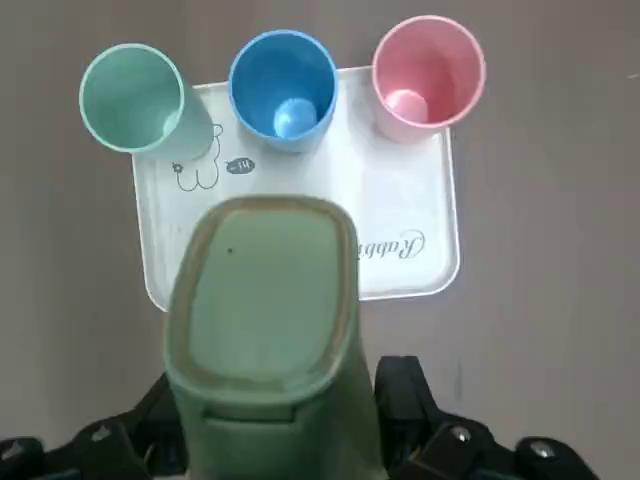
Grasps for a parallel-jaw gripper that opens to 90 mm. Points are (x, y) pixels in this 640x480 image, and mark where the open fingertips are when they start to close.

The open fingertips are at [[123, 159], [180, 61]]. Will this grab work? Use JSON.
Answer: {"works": true}

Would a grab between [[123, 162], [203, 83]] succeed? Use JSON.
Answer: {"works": true}

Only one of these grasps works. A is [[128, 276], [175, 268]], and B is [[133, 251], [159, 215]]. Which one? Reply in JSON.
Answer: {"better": "A", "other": "slips"}

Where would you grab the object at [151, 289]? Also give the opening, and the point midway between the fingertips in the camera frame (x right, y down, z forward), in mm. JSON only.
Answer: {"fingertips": [[133, 237], [160, 232]], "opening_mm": 28, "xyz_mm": [-177, -9, 386]}

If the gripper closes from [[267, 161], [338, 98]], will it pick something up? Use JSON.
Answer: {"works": true}

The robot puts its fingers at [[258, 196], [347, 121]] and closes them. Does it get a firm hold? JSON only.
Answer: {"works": false, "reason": "slips"}

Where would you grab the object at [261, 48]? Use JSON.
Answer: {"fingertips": [[245, 132], [342, 92]]}

